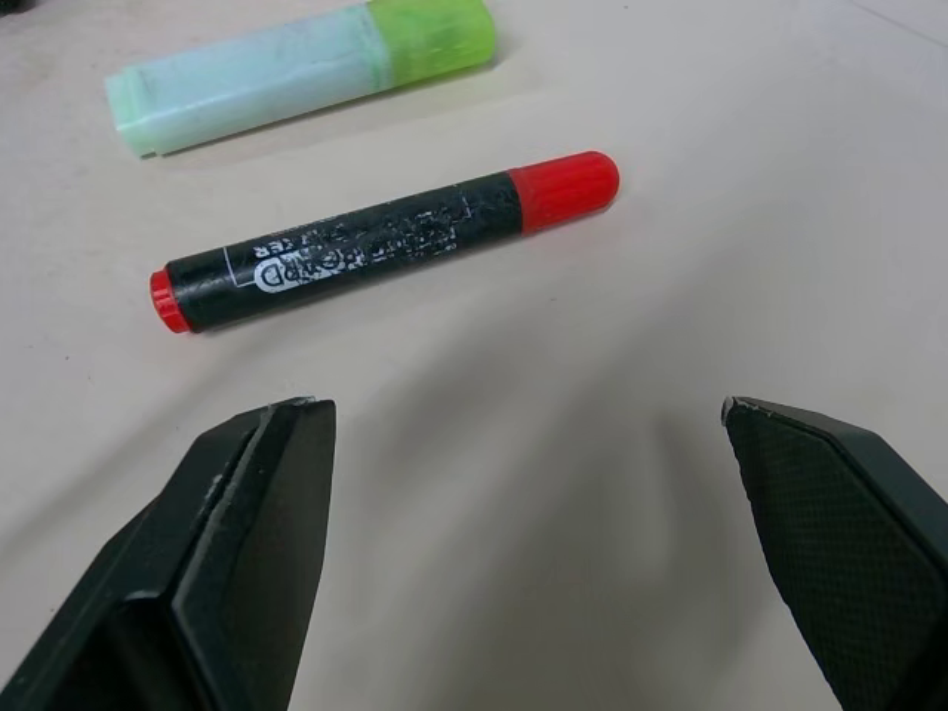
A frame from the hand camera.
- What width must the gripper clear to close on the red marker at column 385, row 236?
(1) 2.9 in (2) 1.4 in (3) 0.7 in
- 3
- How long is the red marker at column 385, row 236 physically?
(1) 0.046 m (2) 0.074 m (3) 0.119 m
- 3
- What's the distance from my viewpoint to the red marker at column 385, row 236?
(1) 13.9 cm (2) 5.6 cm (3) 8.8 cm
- 1
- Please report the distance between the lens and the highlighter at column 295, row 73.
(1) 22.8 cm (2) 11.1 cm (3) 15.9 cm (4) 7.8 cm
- 3
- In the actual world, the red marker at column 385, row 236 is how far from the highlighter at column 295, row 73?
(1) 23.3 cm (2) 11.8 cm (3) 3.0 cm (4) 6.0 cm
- 4
